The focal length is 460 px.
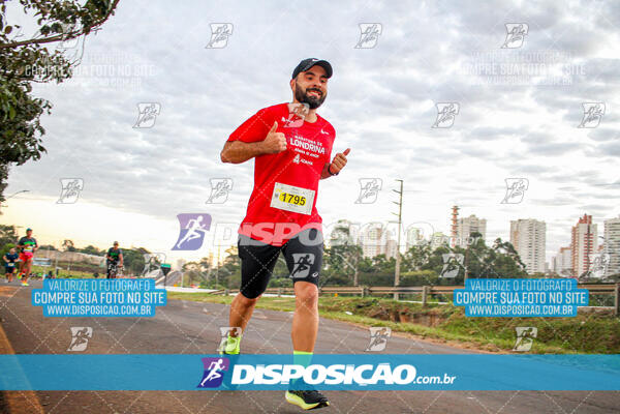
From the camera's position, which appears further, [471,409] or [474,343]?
[474,343]

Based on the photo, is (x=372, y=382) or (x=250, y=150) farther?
(x=372, y=382)

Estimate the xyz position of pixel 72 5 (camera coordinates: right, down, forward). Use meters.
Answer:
(-2.34, -1.98, 4.52)

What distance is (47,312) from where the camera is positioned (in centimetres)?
748

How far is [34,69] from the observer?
4938 mm

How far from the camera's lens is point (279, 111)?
374 centimetres

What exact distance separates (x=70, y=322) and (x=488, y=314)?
9942mm

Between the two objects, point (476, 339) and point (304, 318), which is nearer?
point (304, 318)

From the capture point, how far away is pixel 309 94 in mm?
3764

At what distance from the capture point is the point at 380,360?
19.0 ft

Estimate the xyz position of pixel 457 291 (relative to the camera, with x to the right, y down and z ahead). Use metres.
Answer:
(4.16, 2.38, 12.95)

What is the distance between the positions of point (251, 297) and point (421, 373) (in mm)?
2377

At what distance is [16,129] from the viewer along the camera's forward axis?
471cm

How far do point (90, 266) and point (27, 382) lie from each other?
13825 mm

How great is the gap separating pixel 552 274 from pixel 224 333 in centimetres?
1115

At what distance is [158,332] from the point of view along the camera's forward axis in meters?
6.31

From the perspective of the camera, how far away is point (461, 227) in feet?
67.3

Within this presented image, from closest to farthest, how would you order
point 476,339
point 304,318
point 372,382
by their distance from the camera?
point 304,318
point 372,382
point 476,339

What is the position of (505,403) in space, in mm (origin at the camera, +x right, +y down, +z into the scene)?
(1692, 1692, 3961)

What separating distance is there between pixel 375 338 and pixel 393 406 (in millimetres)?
4883

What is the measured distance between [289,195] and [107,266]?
11808 mm

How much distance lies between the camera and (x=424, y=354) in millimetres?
6844

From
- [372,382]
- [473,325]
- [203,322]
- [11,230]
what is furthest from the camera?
[11,230]
